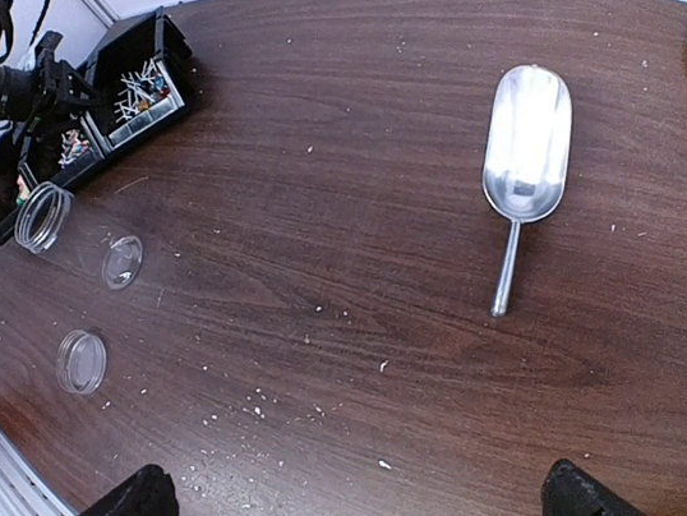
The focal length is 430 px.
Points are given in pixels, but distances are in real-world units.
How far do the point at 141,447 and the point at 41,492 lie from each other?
0.584 ft

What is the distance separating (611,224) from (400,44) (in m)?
0.274

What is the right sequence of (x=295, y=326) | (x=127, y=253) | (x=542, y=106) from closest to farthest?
(x=542, y=106) < (x=295, y=326) < (x=127, y=253)

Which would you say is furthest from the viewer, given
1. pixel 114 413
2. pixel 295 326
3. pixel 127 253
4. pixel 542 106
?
pixel 127 253

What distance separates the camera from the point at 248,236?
14.69 inches

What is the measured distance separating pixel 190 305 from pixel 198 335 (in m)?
0.030

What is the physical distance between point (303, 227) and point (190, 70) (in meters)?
0.318

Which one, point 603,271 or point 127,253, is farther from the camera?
point 127,253

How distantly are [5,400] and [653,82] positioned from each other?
2.610ft

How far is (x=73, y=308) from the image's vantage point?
42.0 cm

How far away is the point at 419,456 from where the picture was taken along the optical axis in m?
0.262

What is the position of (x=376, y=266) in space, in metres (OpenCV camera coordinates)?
(0.024, 0.006, 0.324)

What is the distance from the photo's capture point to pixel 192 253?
15.26 inches

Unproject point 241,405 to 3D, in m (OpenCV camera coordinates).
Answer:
(-0.078, 0.113, 0.314)

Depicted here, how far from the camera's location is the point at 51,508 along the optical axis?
13.14 inches

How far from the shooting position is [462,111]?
0.352 m

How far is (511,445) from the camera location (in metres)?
0.246

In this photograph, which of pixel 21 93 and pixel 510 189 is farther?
pixel 21 93

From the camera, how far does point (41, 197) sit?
32.5cm

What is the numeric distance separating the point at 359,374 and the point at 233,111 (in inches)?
12.35

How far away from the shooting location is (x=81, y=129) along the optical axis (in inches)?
16.65

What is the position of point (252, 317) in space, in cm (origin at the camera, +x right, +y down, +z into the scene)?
(-7.3, 4.8, 34.1)
